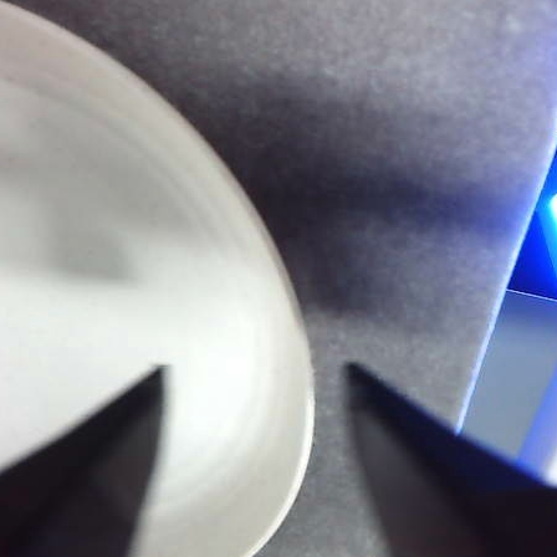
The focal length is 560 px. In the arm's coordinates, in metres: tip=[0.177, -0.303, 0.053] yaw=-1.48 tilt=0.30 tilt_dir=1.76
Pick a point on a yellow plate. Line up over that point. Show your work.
Yellow plate: at (0, 255)
Where the gripper would land: (290, 344)
Offset right in the picture ≈ -0.091 m
Offset up in the picture ≈ 0.013 m
Picture right, in the arm's axes = (cos(yaw), sin(yaw)) = (cos(-1.48), sin(-1.48)) = (0.091, -0.996)
Picture up, in the arm's axes = (-sin(yaw), cos(yaw)) = (0.996, 0.091)
Move = offset right × picture right + offset up × picture up = -0.091 × (0.091, -0.996) + 0.013 × (0.996, 0.091) = (0.005, 0.092) m
Goal = tip + move = (0.177, -0.303) + (0.005, 0.092) = (0.182, -0.211) m
Length of the move = √(0.005² + 0.092²) = 0.092 m
Lined up to begin with (within 0.02 m)? 0.092 ≥ 0.02, so no
